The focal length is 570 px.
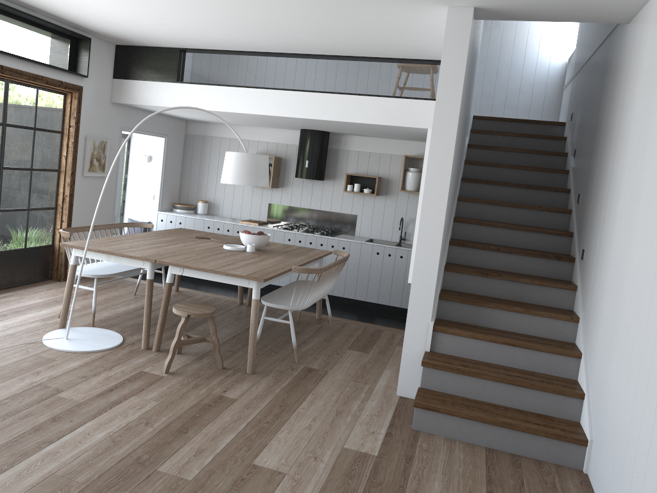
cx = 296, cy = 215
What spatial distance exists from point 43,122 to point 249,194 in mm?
3189

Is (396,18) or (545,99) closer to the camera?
(396,18)

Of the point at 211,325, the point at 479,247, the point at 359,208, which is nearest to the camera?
the point at 211,325

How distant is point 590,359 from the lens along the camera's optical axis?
3667mm

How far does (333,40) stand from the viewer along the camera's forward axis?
5.40 meters

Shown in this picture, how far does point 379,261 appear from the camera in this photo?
24.1ft

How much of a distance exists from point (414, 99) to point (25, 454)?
4604 mm

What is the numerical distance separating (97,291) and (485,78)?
5.47 meters

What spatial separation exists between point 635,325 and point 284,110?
426cm

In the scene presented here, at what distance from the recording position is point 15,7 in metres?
5.42

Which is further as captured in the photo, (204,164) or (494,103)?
(204,164)

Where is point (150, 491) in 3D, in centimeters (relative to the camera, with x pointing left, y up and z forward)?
(68, -130, 268)

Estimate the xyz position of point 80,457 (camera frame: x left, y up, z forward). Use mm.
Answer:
(1100, -1236, 2906)

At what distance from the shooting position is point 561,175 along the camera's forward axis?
560cm

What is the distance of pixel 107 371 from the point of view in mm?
4070

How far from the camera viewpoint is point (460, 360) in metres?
4.02

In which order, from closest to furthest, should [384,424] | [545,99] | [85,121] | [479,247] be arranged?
1. [384,424]
2. [479,247]
3. [85,121]
4. [545,99]

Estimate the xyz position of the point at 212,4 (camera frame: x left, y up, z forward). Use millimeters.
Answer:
(687, 1732, 4649)

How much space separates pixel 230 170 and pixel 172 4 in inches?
58.2

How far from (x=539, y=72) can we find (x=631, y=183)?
439cm

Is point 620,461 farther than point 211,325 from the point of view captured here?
No

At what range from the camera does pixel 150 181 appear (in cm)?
836

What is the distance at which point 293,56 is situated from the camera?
20.6 ft
